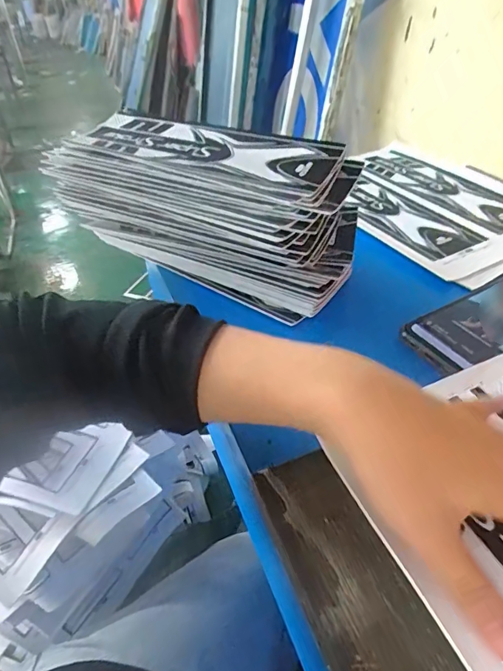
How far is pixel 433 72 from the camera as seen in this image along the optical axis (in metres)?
1.367

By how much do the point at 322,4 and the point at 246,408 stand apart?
5.970ft

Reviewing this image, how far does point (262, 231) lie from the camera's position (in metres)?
0.394

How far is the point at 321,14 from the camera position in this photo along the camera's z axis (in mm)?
1617

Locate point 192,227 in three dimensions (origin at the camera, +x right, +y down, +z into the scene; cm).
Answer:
(-5.6, -10.2, 42.9)

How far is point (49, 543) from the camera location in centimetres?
52.5

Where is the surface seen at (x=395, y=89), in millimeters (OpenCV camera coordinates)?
(475, -808, 1504)

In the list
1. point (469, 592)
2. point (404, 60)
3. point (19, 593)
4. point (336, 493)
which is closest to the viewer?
point (469, 592)

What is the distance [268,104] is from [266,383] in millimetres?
2185

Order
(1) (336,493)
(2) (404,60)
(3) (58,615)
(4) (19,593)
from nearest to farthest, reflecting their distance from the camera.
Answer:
1. (1) (336,493)
2. (4) (19,593)
3. (3) (58,615)
4. (2) (404,60)

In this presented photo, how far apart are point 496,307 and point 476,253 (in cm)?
11.1

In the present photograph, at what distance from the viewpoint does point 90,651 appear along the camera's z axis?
47.7 cm

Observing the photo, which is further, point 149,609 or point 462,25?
point 462,25

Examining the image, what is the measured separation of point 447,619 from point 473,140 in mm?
1270

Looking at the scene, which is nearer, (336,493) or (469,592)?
(469,592)

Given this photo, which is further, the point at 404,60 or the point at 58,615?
the point at 404,60

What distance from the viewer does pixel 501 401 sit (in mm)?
302

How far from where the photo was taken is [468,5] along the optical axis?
47.92 inches

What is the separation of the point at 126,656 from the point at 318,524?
349 mm

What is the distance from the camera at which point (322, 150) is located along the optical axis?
417 mm

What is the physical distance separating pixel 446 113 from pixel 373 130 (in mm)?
376

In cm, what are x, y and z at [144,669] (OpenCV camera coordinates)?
(-10.6, 33.1, 45.3)

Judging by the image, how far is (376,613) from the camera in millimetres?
220
